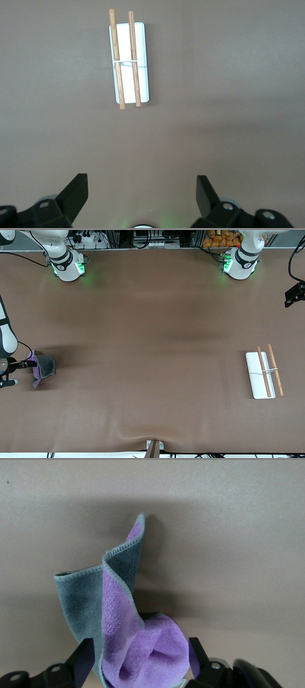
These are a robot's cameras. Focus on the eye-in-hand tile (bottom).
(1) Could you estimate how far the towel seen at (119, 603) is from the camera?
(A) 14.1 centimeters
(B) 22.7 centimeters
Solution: (A)
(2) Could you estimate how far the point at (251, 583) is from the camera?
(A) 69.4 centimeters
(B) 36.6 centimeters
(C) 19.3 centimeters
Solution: (C)
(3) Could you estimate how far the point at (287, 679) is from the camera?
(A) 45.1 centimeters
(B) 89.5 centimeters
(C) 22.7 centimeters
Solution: (C)
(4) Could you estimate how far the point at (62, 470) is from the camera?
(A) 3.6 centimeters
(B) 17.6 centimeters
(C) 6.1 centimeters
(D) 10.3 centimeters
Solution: (B)
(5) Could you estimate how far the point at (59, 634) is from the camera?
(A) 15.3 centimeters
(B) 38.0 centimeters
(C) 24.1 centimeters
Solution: (C)
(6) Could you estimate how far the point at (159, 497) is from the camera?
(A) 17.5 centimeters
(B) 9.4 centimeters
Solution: (A)
